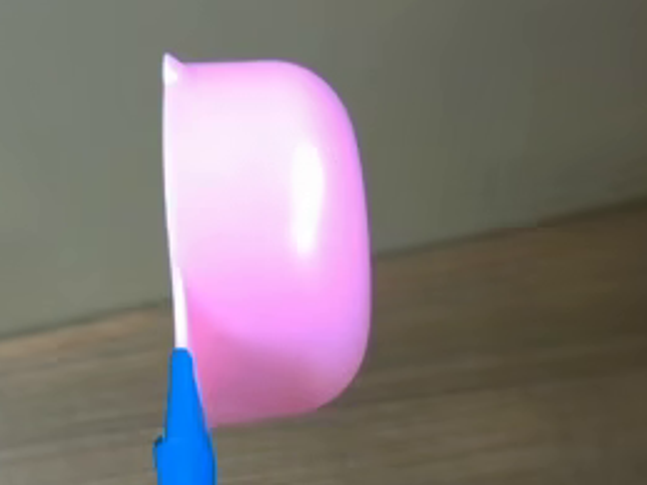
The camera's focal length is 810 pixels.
Input: Checking: how far is the pink scoop from my camera right now (cm)?
Output: 12.4 centimetres
Input: How much is the width of the pink scoop (cm)?
Output: 3.1 centimetres
Input: What's your best estimate of how long the pink scoop is (cm)?
Output: 5.8 centimetres
